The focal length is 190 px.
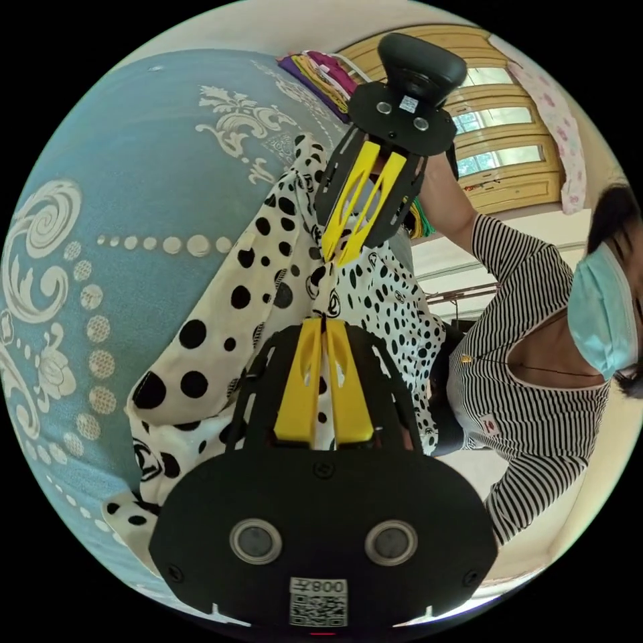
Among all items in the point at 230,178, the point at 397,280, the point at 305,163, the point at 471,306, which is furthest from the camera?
the point at 471,306

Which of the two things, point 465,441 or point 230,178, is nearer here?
point 230,178

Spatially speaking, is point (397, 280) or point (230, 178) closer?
point (230, 178)

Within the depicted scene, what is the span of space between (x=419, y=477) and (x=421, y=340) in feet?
1.460

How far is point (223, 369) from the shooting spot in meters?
0.109

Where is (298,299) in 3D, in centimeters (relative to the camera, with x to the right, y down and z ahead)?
(-2.4, -2.5, 16.6)

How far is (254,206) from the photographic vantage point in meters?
0.142

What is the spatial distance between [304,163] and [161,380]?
27.1cm

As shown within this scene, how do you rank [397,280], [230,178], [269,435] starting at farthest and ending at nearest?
[397,280] > [230,178] > [269,435]

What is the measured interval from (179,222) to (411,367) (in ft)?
1.355

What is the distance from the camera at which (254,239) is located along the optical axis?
0.136m

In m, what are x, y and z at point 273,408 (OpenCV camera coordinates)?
(-0.021, 0.033, 0.069)

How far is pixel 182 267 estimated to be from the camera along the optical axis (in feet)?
0.317

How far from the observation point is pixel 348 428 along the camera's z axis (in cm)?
6.4

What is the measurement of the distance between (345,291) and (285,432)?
0.586 feet

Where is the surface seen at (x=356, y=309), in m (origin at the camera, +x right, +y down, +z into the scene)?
(0.040, -0.022, 0.236)

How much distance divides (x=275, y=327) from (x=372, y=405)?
99 mm

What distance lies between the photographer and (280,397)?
74mm

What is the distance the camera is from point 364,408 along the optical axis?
7.0 centimetres

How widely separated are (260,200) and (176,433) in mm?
195

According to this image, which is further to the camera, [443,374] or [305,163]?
[443,374]

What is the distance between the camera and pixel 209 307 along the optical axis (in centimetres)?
10.6

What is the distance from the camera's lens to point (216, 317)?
0.357ft
